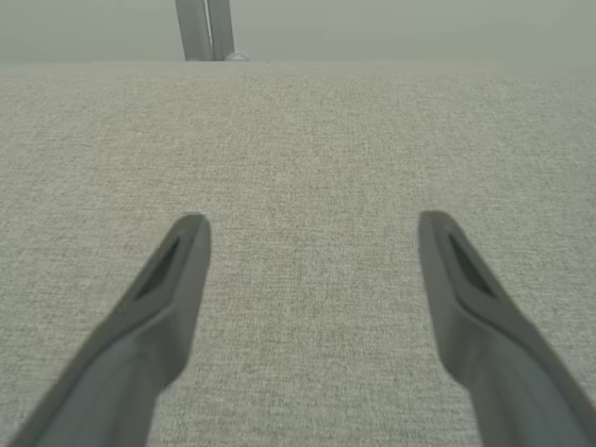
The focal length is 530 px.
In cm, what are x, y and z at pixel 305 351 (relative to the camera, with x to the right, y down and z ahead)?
(0.3, 4.9, 20.6)

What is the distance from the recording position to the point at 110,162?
0.297m

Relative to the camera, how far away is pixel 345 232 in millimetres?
252

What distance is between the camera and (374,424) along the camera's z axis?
0.186 metres

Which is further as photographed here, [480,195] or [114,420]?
[480,195]

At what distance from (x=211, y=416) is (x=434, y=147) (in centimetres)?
19.8

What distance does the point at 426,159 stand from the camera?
29.7 cm

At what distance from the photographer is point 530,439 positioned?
0.220 feet

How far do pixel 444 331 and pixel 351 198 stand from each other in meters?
0.185

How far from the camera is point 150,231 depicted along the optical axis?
25.3cm

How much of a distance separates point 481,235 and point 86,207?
19.6 cm

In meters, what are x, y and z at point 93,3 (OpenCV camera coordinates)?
(-0.278, -0.299, 0.690)

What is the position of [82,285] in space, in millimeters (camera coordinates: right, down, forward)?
(-93, 27, 230)

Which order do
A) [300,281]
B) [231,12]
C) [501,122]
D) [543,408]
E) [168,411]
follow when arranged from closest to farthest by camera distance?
[543,408] < [168,411] < [300,281] < [501,122] < [231,12]

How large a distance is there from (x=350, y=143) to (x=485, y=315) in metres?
0.239

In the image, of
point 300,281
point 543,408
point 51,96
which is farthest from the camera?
point 51,96

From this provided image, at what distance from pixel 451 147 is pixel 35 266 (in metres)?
0.230

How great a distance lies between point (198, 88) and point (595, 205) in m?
0.266

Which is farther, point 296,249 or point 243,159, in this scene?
point 243,159

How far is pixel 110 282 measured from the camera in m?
0.230

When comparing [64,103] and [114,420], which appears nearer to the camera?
[114,420]

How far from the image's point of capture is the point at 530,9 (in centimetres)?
68.2

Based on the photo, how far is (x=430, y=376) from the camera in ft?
0.650
